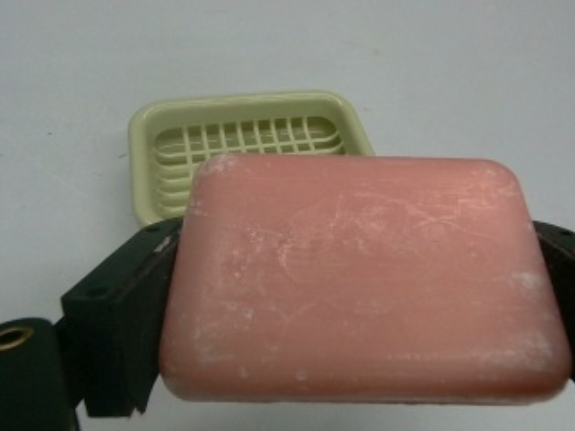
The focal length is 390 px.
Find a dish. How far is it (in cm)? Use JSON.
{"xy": [247, 142], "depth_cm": 22.5}
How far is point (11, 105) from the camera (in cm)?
22.8
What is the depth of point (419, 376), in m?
0.065
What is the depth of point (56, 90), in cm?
24.0
